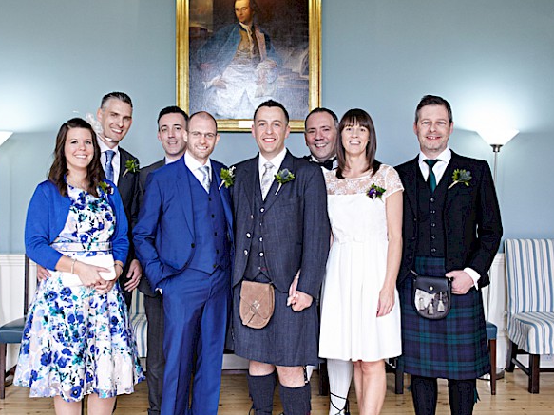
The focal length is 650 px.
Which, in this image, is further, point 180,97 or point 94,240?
point 180,97

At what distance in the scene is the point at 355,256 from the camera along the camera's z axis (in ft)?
9.76

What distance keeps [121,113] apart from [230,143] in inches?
60.1

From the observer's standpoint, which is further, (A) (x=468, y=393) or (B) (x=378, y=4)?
(B) (x=378, y=4)

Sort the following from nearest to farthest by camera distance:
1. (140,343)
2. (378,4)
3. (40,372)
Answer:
(40,372) → (140,343) → (378,4)

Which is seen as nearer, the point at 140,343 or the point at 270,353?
the point at 270,353

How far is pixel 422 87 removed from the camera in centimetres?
510

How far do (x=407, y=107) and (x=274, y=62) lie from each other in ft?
3.58

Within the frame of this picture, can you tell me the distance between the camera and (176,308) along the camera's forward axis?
9.73 feet

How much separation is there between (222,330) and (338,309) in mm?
573

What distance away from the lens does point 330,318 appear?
118 inches

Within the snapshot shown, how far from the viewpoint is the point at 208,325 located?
9.99ft

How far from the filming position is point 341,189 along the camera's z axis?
3.00 m

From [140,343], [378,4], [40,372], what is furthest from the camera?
[378,4]

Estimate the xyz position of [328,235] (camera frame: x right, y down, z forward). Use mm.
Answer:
(229, 129, 2910)

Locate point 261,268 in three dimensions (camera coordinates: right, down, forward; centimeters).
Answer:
(-7, 27, 290)

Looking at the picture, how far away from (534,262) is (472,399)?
7.42 ft

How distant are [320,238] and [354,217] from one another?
0.67 feet

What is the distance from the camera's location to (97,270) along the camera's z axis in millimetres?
2828

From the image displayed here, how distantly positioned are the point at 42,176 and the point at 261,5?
6.97 ft

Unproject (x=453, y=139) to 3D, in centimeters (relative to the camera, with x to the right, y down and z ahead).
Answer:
(137, -53, 512)

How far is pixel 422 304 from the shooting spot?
2.99m

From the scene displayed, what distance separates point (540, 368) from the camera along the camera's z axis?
4565 millimetres
